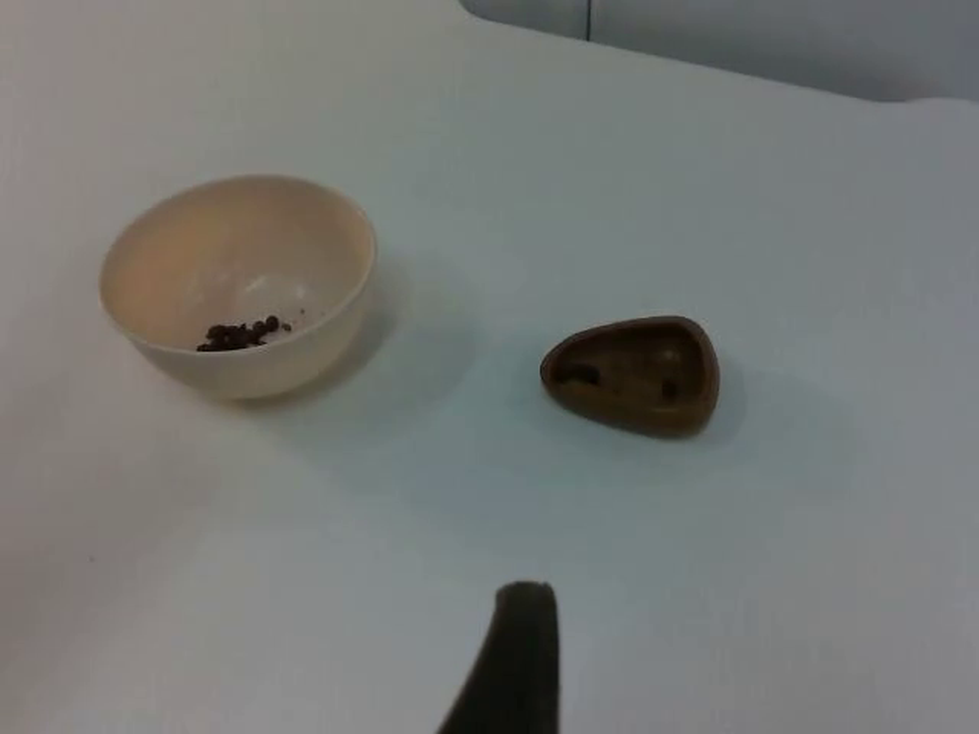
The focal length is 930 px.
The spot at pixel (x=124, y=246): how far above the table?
~0.064 m
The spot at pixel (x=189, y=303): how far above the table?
~0.018 m
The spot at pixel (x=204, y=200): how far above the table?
~0.061 m
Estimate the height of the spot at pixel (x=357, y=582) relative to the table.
~0.000 m
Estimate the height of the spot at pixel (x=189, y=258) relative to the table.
~0.037 m
